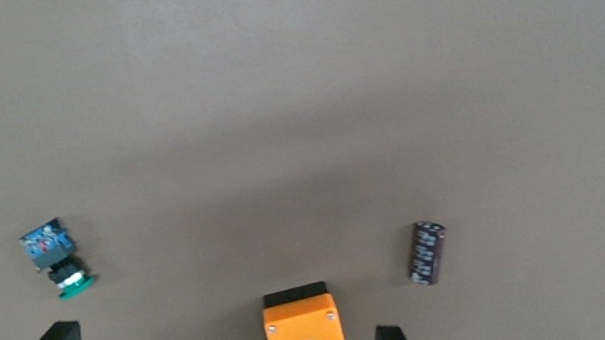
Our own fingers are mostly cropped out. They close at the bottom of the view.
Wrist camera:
* **range to the small dark component at x=427, y=237 from gripper tips:** 0.40 meters
